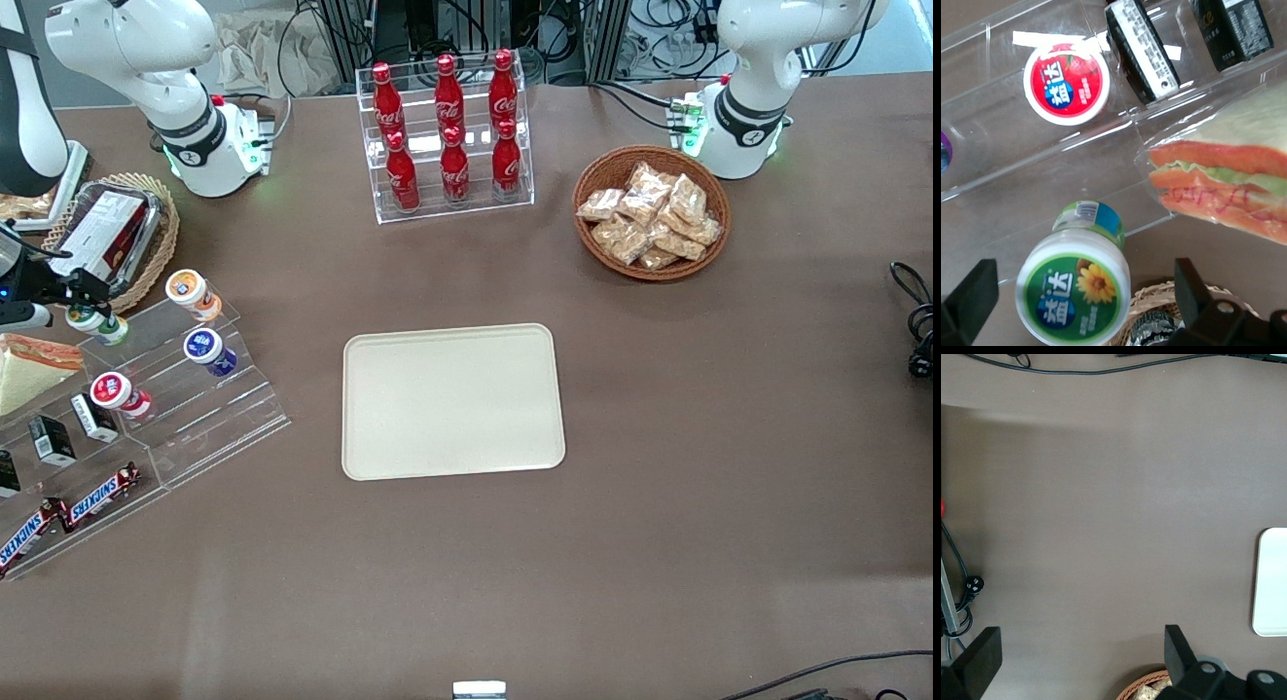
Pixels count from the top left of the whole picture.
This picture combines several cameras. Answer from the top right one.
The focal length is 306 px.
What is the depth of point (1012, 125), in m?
0.360
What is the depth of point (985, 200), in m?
0.369
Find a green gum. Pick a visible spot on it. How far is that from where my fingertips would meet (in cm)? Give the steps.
Where the fingertips would meet: pixel (1088, 261), depth ≈ 15.5 cm
Green gum: pixel (1072, 291), depth ≈ 14.1 cm
Ahead = object depth - fingertip depth = 14.1 - 15.5 = -1.4 cm
Right of the fingertips ≈ -0.7 cm
Down from the fingertips ≈ 0.9 cm
Total distance = √(ahead² + right² + down²) = √((-1.4)² + (-0.7)² + 0.9²) = 1.8 cm
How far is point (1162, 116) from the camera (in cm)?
22.4
